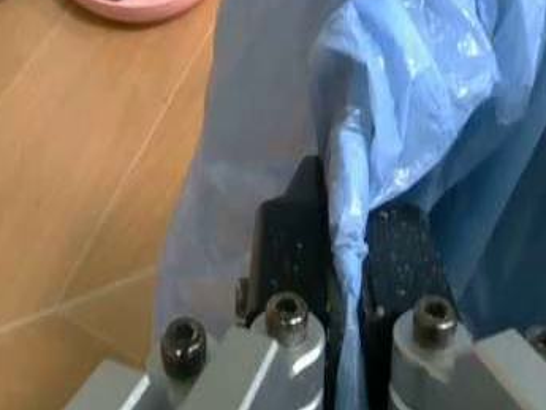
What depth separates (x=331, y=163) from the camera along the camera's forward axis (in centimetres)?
10.3

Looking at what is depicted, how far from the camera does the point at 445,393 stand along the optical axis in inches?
3.18

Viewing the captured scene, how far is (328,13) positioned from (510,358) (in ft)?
0.214

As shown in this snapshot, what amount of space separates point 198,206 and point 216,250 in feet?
0.044

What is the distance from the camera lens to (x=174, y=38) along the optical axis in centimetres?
55.2

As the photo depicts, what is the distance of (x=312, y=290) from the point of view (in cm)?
9.5

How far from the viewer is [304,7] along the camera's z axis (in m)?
0.122

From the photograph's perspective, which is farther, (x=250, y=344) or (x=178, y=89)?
(x=178, y=89)

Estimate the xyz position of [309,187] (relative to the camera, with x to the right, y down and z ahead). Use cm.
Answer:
(0.8, -0.3, 11.3)

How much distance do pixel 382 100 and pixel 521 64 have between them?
0.175 ft

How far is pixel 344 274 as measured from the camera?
9.6cm

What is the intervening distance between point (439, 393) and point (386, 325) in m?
0.013

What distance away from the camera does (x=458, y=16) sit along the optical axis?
114 mm

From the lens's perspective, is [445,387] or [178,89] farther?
[178,89]

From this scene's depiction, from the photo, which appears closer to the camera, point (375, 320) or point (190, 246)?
point (375, 320)

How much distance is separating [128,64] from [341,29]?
0.464 meters

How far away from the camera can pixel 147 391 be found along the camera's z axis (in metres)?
0.081

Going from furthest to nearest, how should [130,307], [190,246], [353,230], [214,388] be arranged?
1. [130,307]
2. [190,246]
3. [353,230]
4. [214,388]

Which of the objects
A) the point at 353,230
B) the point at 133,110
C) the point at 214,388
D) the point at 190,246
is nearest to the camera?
the point at 214,388

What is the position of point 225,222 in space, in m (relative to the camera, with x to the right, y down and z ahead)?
(-0.013, 0.004, 0.148)

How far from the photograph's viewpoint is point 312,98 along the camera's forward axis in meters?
0.113

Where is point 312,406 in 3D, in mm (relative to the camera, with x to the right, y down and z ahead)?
(7, 26, 90)
